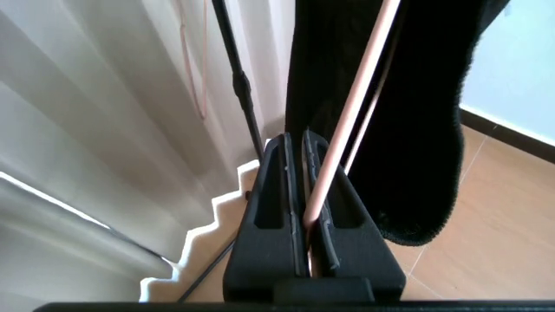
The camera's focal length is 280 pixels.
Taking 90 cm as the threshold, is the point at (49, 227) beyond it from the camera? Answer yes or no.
no
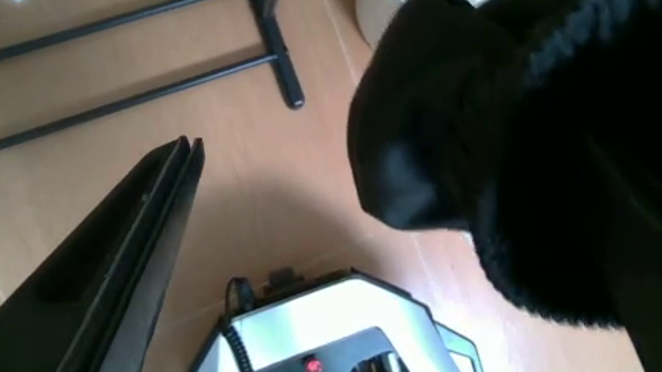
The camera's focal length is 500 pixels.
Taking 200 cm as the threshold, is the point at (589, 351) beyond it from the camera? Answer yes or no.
no
